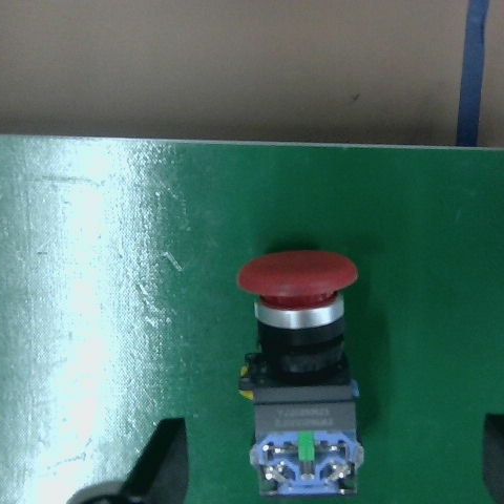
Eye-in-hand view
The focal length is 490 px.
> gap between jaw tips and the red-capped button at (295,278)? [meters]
About 0.052 meters.
